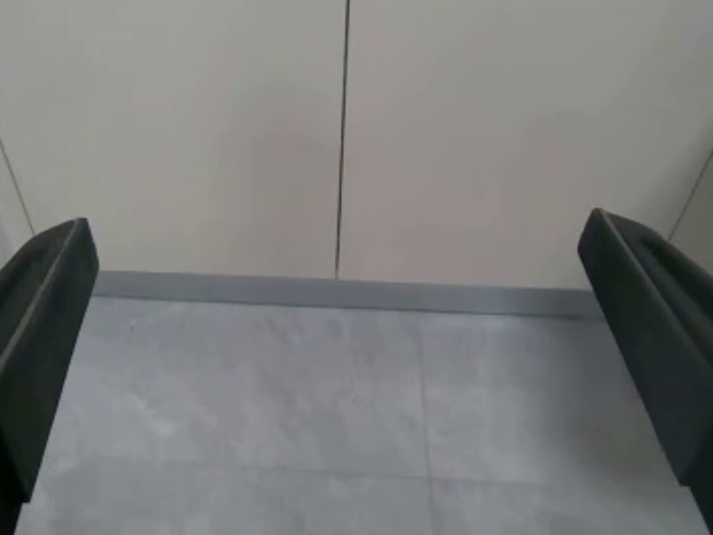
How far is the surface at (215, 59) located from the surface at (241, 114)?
6.8 centimetres
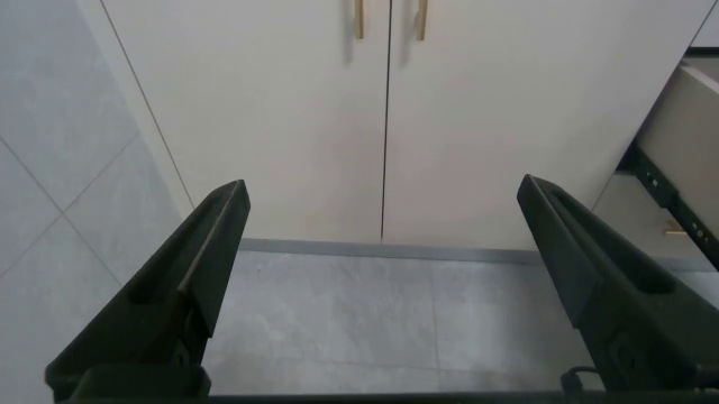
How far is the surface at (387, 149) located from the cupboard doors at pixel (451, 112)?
12.3 centimetres
